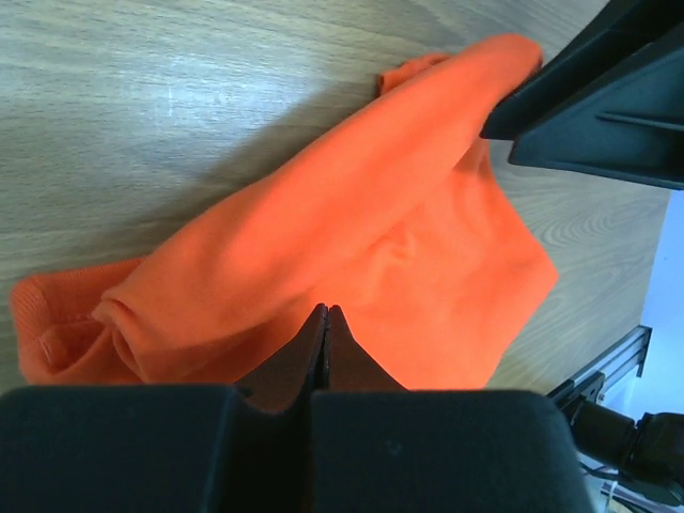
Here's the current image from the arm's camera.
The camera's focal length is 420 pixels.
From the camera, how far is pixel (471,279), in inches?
8.8 in

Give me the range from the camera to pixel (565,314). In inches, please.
17.4 in

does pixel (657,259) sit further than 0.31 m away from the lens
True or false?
true

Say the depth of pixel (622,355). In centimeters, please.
64.4 cm

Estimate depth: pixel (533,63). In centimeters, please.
20.3 cm

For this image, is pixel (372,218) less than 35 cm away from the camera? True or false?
true

